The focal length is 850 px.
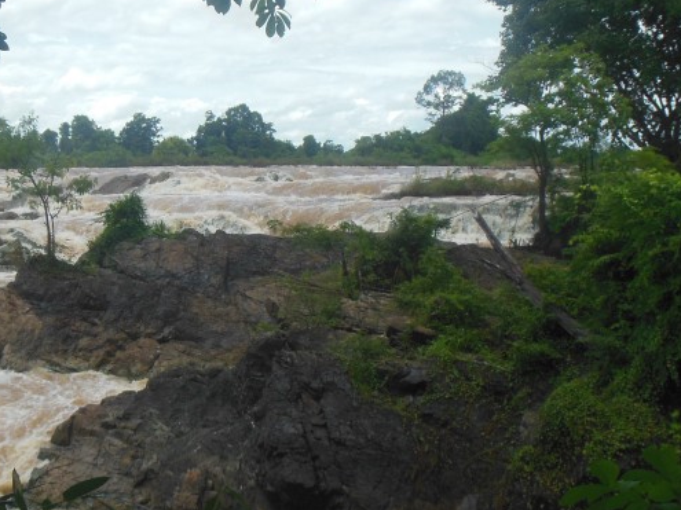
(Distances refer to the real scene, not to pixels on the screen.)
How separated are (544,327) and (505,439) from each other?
64.2 inches

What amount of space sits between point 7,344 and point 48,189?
701 centimetres

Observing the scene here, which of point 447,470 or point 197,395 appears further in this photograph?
point 197,395

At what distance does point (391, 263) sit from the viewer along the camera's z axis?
13.7 metres

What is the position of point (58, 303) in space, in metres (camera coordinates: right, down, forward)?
(-5.22, 0.89, 15.05)

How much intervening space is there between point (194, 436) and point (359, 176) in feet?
62.3

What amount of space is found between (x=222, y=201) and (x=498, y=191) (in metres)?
7.55

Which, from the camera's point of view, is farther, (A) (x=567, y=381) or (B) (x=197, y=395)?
(B) (x=197, y=395)

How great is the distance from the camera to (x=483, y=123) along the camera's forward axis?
38507mm

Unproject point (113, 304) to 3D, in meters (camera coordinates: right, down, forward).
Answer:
(-4.19, 0.92, 15.15)

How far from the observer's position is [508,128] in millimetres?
15479

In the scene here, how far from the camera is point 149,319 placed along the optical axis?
14.8 meters

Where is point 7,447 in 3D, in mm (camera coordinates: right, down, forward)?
(-4393, 2557, 10607)

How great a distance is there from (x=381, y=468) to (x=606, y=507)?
7.33 metres

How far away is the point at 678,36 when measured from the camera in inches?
860

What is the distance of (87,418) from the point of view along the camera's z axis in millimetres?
10503

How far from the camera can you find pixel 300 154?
47.8 m

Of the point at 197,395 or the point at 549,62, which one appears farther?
the point at 549,62

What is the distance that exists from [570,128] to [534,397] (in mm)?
7126

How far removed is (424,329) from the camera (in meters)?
10.8

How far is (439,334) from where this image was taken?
34.8ft

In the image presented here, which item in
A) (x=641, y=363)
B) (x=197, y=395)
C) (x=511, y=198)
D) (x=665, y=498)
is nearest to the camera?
(x=665, y=498)

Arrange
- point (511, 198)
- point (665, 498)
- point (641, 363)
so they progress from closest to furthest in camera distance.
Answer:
point (665, 498) → point (641, 363) → point (511, 198)
